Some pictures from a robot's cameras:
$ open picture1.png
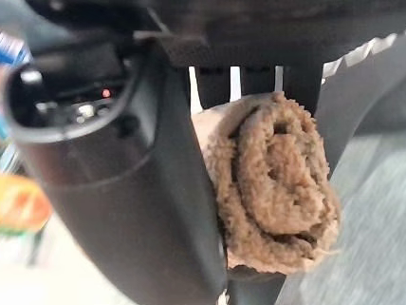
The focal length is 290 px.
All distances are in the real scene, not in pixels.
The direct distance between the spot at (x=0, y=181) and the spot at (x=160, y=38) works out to 47 cm.
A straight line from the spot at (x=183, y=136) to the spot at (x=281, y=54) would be 3 cm long.
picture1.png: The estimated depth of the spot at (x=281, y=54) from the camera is 7 cm.
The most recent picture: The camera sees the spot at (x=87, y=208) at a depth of 7 cm.
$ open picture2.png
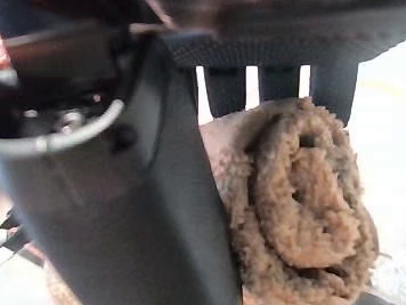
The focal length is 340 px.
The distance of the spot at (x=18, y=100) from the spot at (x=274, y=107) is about 6 cm.
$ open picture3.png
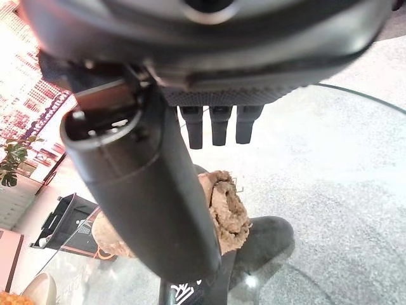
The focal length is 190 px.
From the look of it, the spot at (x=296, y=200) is 54 cm from the camera.
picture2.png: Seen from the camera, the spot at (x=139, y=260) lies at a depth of 7 cm.
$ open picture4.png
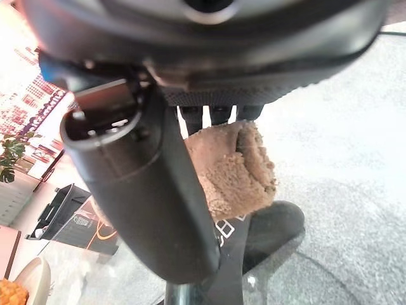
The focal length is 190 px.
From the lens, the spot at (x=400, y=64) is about 53 cm away.
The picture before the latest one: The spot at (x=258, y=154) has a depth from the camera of 72 cm.
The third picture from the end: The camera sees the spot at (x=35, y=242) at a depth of 7 cm.
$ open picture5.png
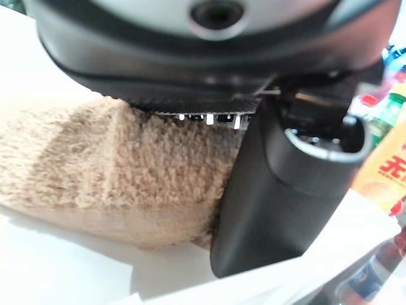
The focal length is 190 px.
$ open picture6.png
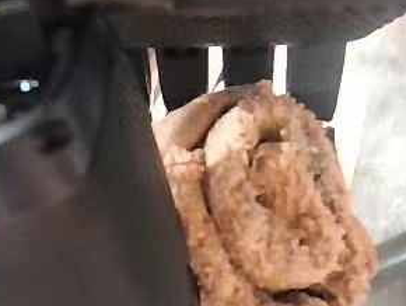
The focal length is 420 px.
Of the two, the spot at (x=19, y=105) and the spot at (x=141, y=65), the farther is the spot at (x=141, y=65).
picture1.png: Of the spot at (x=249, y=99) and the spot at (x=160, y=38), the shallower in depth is the spot at (x=160, y=38).
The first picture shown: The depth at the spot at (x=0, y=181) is 44 cm.
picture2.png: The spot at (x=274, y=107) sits 9 cm from the camera.
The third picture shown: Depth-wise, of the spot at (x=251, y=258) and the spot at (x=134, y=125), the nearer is the spot at (x=134, y=125).
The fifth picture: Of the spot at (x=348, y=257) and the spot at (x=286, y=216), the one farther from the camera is the spot at (x=348, y=257).
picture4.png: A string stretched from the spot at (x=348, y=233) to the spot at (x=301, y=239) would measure 9 cm.
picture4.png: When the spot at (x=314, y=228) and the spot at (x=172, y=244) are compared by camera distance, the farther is the spot at (x=314, y=228).
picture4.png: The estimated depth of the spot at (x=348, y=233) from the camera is 40 cm.
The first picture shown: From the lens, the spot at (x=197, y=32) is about 6 cm away.
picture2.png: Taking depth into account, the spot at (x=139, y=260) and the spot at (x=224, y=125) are 4 cm apart.
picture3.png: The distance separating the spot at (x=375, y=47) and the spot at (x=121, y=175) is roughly 93 cm.
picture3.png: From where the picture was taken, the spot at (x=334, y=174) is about 51 cm away.
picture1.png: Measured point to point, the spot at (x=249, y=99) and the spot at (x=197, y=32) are 4 cm apart.
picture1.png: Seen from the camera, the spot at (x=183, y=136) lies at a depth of 7 cm.
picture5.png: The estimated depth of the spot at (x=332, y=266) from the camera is 13 cm.
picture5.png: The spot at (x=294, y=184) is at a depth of 6 cm.
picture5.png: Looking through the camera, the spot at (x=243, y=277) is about 9 cm away.
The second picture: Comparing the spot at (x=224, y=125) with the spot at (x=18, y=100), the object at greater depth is the spot at (x=224, y=125).
